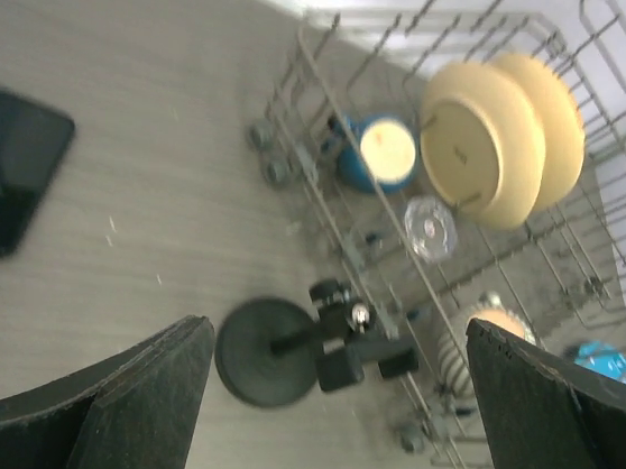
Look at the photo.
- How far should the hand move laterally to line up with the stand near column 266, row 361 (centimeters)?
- left 7.4 cm
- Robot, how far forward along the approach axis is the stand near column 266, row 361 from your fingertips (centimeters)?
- roughly 12.2 cm
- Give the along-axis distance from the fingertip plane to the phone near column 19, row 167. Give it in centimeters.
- roughly 22.9 cm
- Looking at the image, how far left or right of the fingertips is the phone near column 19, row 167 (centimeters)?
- left 27.7 cm
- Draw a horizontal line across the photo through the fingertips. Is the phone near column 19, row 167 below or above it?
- above
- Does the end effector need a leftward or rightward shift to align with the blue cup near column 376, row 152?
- right
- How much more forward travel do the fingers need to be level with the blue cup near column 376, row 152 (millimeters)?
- roughly 298 mm
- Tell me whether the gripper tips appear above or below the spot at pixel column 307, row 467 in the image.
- above
